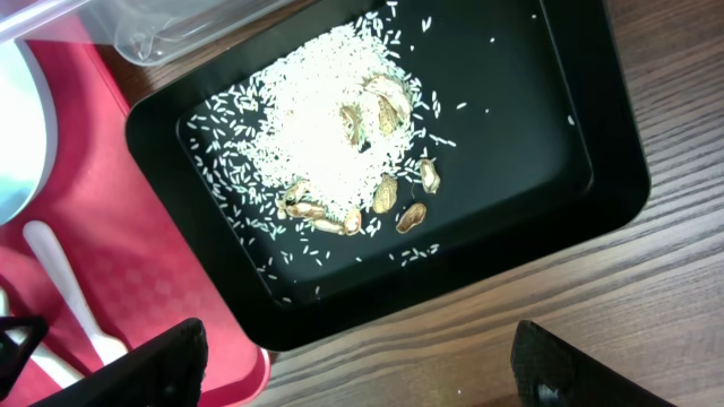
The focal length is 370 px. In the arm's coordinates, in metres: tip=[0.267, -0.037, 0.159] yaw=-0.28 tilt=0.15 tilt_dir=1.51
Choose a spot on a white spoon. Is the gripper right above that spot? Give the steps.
White spoon: at (41, 239)
Going straight down, the gripper lands at: (368, 188)
Offset right in the image: about -0.248 m
Offset up in the image: about -0.042 m
Image right, in the arm's axes = (cos(yaw), sin(yaw)) = (cos(-0.28), sin(-0.28)) = (0.961, -0.276)
Image up, in the arm's axes = (-sin(yaw), cos(yaw)) = (0.276, 0.961)
Move = offset right * image right + offset up * image up = -0.248 * (0.961, -0.276) + (-0.042) * (0.276, 0.961) = (-0.250, 0.028) m
Goal = tip + move = (0.267, -0.037) + (-0.250, 0.028) = (0.017, -0.009) m
Length of the move = sqrt((-0.250)^2 + 0.028^2) = 0.252 m
Lined up (within 0.02 m)? 0.252 >= 0.02, so no
